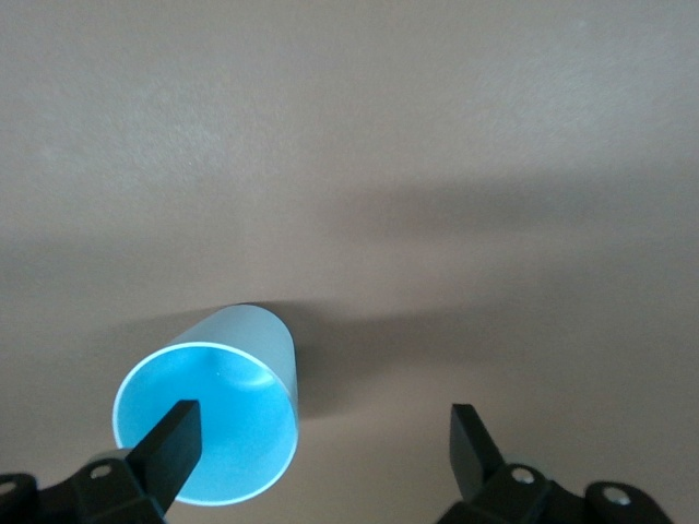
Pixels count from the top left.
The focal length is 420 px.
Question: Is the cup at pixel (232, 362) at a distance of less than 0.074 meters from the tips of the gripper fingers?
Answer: Nope.

